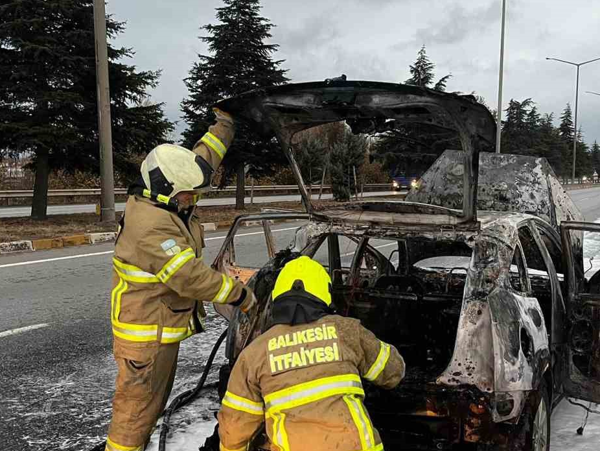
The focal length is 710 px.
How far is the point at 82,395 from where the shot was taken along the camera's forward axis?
5.10 m

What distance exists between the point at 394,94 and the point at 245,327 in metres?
1.52

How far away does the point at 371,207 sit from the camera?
435 cm

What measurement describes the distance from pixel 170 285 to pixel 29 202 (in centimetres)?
2895

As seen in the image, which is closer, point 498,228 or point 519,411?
point 519,411

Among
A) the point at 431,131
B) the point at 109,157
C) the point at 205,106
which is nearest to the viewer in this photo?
the point at 431,131

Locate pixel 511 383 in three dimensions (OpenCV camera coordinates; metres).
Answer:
(0.98, 0.73, 3.16)

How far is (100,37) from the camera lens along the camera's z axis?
50.4 ft

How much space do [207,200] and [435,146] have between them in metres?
28.2

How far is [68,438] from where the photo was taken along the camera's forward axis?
430cm

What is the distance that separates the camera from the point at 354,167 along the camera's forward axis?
5945 millimetres

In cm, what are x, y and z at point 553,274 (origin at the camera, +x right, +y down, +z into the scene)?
(152, 29, 412)

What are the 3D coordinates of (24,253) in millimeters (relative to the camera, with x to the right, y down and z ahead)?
(-4876, 513, 13053)

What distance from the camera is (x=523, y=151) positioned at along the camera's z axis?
50667mm

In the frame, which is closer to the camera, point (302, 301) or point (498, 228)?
point (302, 301)

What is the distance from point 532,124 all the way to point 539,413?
6342 centimetres

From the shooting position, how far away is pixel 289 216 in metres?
4.35

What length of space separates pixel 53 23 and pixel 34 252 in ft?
22.1

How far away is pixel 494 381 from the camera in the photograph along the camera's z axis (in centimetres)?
316

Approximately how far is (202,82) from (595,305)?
2173 cm

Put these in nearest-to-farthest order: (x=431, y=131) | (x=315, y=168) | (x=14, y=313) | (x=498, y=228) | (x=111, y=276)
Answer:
(x=498, y=228) → (x=431, y=131) → (x=315, y=168) → (x=14, y=313) → (x=111, y=276)

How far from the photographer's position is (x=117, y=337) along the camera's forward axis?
3567 mm

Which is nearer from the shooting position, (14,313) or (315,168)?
(315,168)
